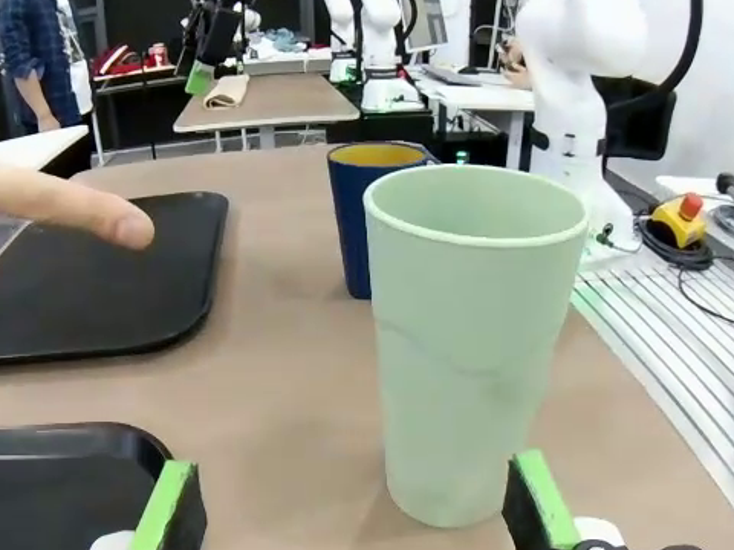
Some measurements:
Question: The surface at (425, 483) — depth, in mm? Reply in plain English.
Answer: 244 mm.

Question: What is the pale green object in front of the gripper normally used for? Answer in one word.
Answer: Drinking

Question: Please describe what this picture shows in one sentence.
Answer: A gripper with green-tipped jaws faces a pale green cup on a brown tabletop, with a dark blue cup, black trays and a person's finger nearby and white robot arms in the background.

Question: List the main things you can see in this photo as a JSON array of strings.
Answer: ["light green cup", "dark blue cup with yellow inside", "black trays", "human finger", "green-tipped gripper jaws", "brown table", "white robot arms", "red and yellow emergency stop button"]

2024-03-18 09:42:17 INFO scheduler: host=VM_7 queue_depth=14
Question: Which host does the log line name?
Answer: VM_7

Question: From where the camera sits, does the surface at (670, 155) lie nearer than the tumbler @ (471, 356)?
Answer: No.

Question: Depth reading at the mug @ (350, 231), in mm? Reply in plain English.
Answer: Estimated at 432 mm.

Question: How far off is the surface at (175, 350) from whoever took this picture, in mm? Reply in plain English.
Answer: Its depth is about 397 mm.

